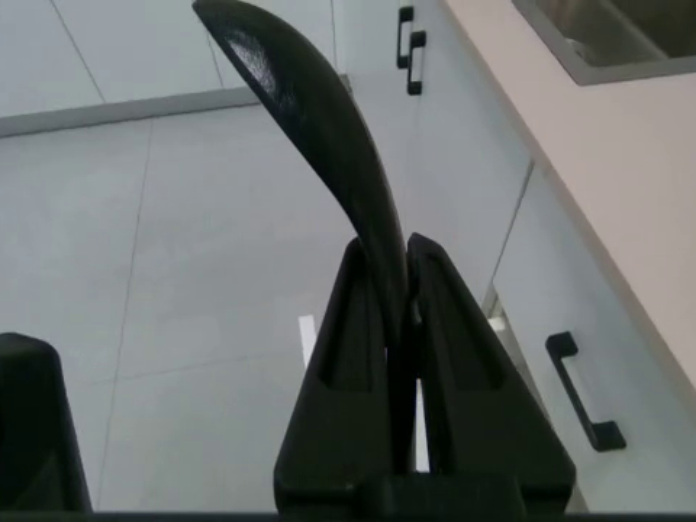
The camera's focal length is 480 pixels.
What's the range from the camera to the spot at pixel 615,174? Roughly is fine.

It's about 0.35 meters away.

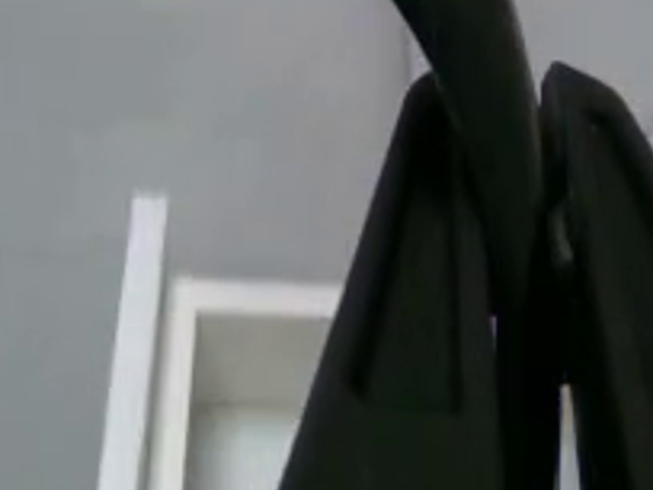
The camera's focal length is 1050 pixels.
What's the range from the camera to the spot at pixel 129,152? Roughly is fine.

It's about 1.15 meters away.

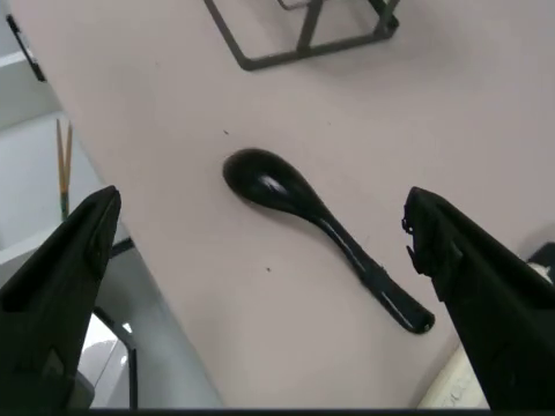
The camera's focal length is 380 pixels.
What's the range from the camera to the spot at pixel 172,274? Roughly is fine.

It's about 0.22 meters away.

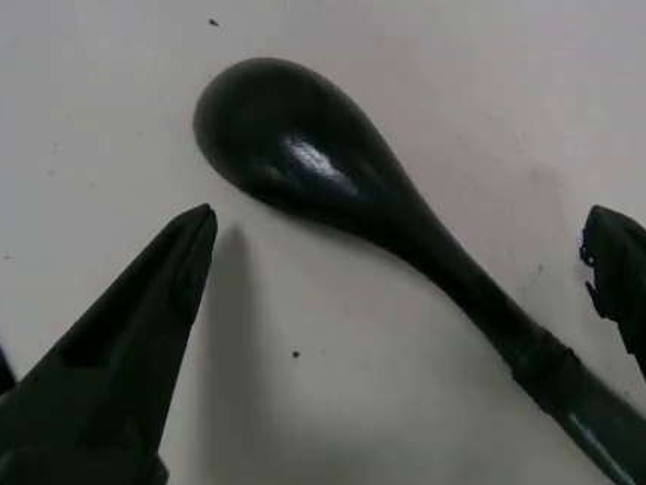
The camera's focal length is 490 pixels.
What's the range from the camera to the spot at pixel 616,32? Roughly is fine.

It's about 0.16 meters away.

